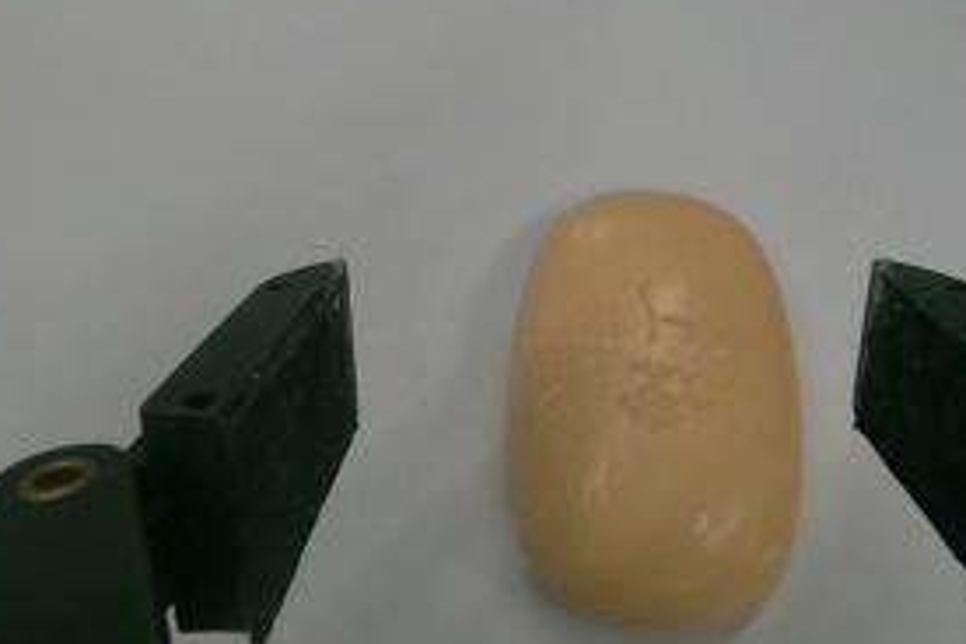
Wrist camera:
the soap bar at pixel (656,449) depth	13.9 centimetres
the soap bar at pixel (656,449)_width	5.5 centimetres
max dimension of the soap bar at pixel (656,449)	8.8 centimetres
